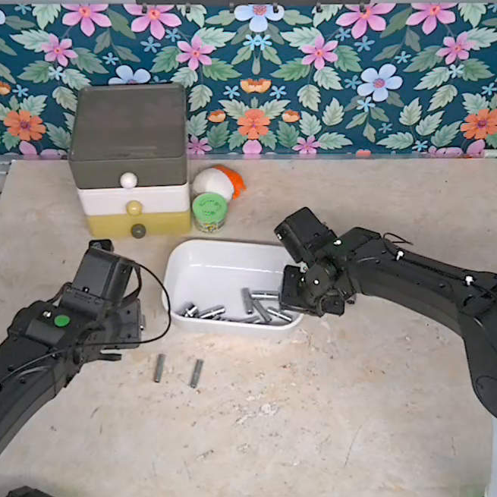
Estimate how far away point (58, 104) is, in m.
1.156
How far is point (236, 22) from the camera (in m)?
1.015
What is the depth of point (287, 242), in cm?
80.2
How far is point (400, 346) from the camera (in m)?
0.947
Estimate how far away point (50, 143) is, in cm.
122.5
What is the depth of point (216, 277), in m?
1.024
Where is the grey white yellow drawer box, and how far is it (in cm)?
(129, 155), 94.2 cm
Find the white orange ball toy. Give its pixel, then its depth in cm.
(220, 180), 112.1 cm
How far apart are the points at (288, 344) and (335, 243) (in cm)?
29.6
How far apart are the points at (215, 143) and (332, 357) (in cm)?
53.5
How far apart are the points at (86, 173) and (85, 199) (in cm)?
6.8
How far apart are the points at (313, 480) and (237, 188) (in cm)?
55.2
